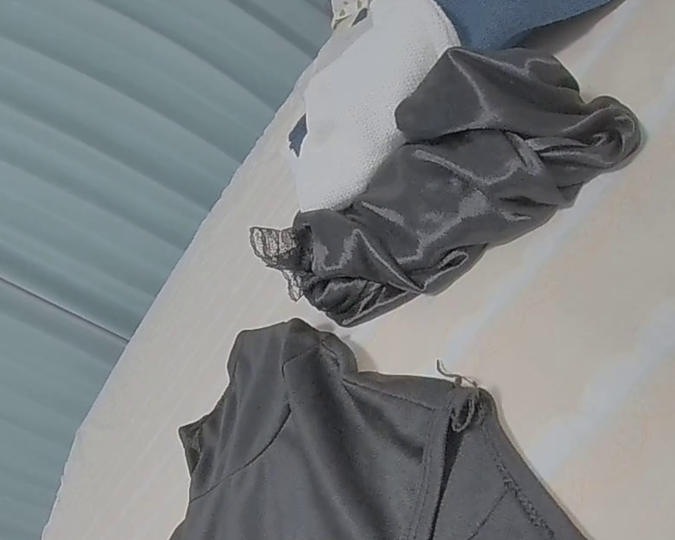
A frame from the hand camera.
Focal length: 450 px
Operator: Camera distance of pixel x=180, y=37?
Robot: Roughly 1369 millimeters.
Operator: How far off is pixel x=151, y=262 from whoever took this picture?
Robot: Roughly 1558 millimeters.
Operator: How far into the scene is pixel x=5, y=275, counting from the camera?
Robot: Roughly 1386 millimeters.
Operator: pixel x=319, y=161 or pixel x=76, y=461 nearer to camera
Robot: Pixel x=319, y=161.
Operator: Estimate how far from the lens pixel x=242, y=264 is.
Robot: Roughly 625 millimeters.
